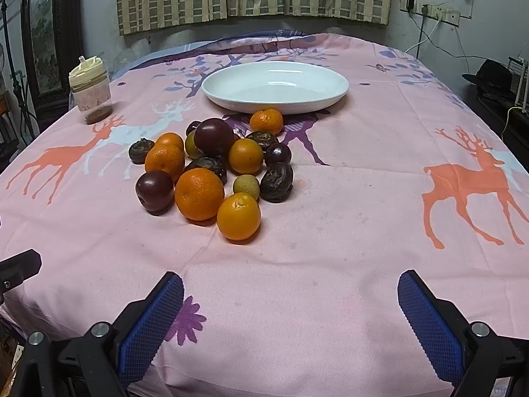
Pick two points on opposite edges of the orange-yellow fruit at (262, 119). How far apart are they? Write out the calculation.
Actual span ~ 4.3 cm
Edge pixels: (250, 117), (283, 123)
Span in pixels = sqrt((283 - 250)**2 + (123 - 117)**2) = 34 px
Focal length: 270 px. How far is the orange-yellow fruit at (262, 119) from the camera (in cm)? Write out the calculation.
Distance from the camera = focal length * actual span / span in pixels = 270 * 4.3 / 34 = 34.1 cm
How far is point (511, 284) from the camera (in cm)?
15.9
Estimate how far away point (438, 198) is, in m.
0.25
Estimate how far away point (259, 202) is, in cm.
24.8
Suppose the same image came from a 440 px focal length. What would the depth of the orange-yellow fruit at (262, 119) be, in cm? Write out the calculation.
Distance from the camera = focal length * actual span / span in pixels = 440 * 4.3 / 34 = 55.6 cm
